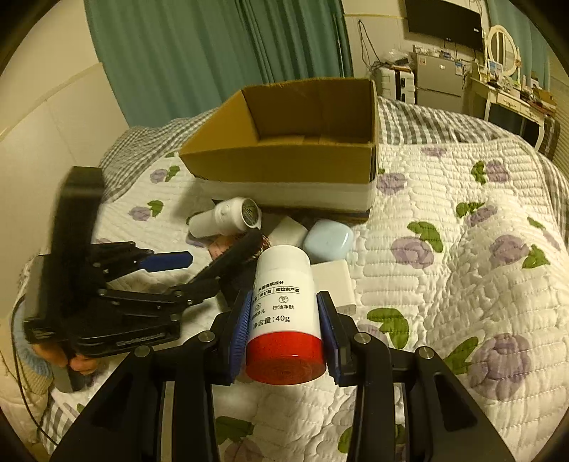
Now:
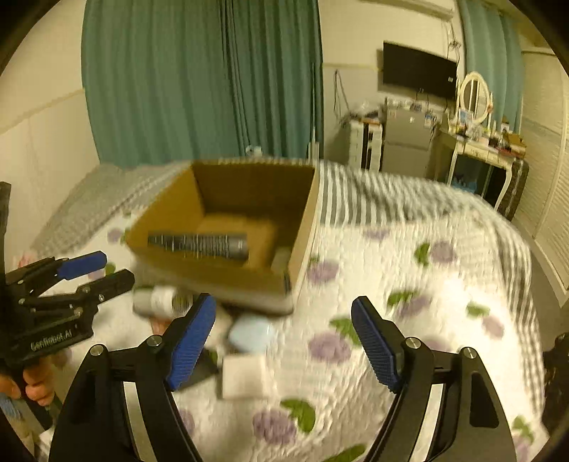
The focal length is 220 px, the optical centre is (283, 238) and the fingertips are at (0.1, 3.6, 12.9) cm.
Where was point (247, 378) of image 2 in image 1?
[332, 286]
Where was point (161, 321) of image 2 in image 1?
[224, 239]
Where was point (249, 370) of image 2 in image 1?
[333, 277]
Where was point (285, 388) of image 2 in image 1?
[372, 297]
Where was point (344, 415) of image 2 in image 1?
[439, 321]
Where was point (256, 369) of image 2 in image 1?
[340, 274]
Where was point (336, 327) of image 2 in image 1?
[415, 233]
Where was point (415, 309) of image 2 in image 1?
[484, 216]
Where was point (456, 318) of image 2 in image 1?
[522, 225]
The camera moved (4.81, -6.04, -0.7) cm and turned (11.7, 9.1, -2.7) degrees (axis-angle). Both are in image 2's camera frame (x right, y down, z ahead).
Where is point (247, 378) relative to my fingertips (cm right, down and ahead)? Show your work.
Same point in image 1: (332, 286)
Lens distortion: too large to triangulate
Estimated depth ≈ 19.0 cm
Right of the camera ≈ -3.7 cm
Down from the camera ≈ 14.3 cm
Offset = (right, down, depth) - fingertips = (-3.7, 14.3, 19.0) - (0.1, 3.6, 12.9) = (-3.8, 10.7, 6.1) cm
Would closing now pinch that exact spot? no
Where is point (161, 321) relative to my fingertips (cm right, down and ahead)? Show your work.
Same point in image 1: (224, 239)
Lens distortion: too large to triangulate
Estimated depth ≈ 25.5 cm
Right of the camera ≈ -17.0 cm
Down from the camera ≈ 11.5 cm
Offset = (right, down, depth) - fingertips = (-17.0, 11.5, 25.5) - (0.1, 3.6, 12.9) = (-17.1, 7.9, 12.6) cm
Would closing now pinch that exact spot? no
